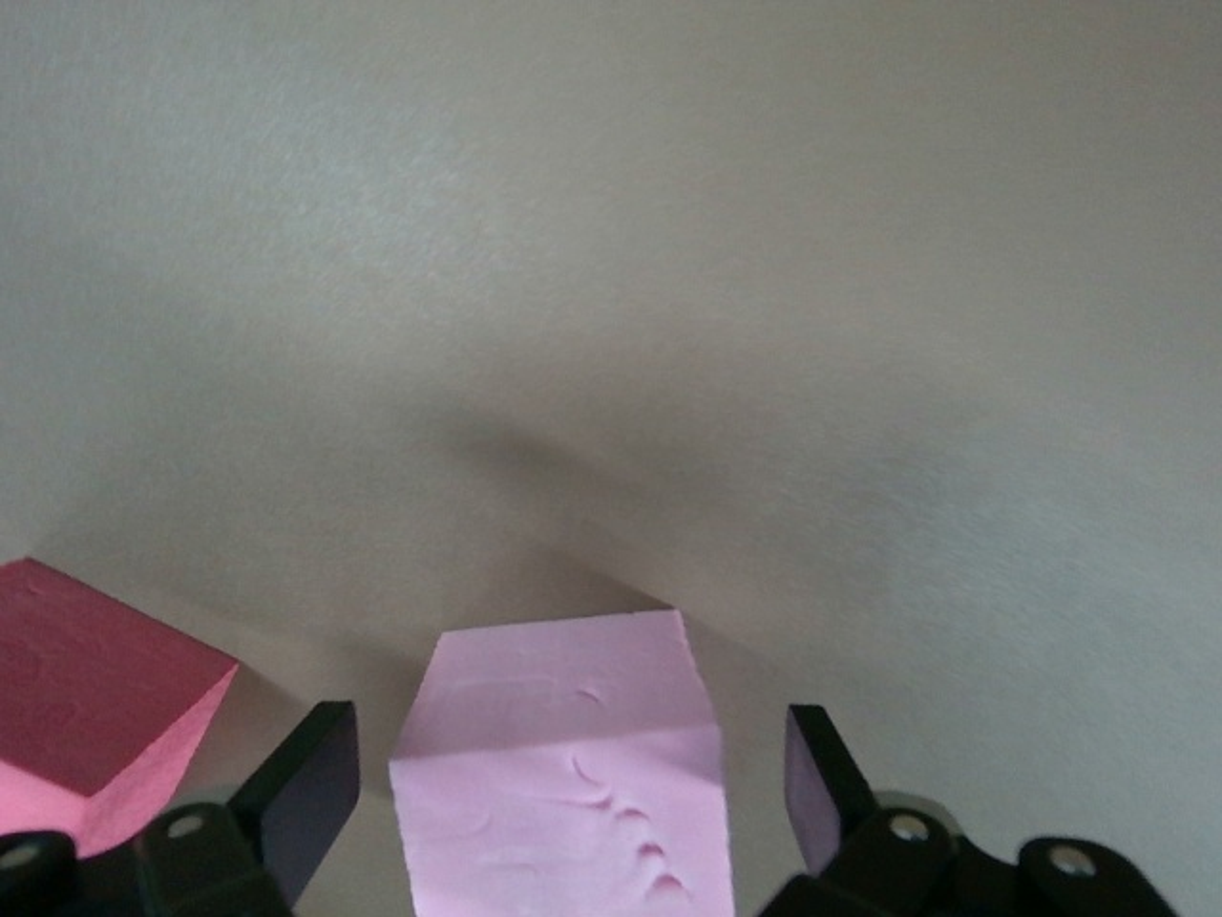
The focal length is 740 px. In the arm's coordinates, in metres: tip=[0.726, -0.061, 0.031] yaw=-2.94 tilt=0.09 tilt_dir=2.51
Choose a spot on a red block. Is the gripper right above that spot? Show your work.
Red block: at (96, 698)
Where the gripper would land: (570, 746)
Offset right in the image ~ -0.103 m
Offset up in the image ~ 0.014 m
Image right, in the arm's axes = (cos(yaw), sin(yaw)) = (cos(-2.94), sin(-2.94)) = (-0.980, -0.200)
Image up, in the arm's axes = (-sin(yaw), cos(yaw)) = (0.200, -0.980)
Move = offset right * image right + offset up * image up = -0.103 * (-0.980, -0.200) + 0.014 * (0.200, -0.980) = (0.104, 0.007) m
Goal = tip + move = (0.726, -0.061) + (0.104, 0.007) = (0.830, -0.054) m
Length of the move = sqrt(0.104**2 + 0.007**2) = 0.104 m
Lined up (within 0.02 m)? 0.104 >= 0.02, so no
